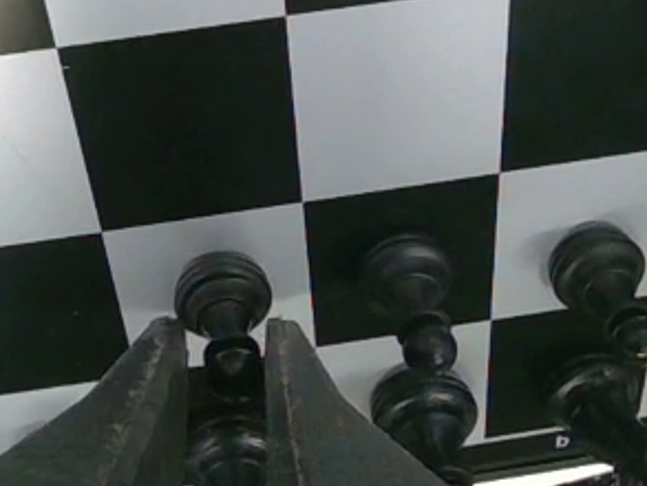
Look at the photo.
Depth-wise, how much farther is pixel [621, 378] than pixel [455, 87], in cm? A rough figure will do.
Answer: 4 centimeters
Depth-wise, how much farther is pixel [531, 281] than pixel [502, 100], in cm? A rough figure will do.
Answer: 2 centimeters
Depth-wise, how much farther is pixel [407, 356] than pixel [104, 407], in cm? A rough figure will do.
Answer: 6 centimeters
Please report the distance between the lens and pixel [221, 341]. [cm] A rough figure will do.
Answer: 15 centimeters
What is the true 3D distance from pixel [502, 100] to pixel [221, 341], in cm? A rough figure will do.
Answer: 6 centimeters
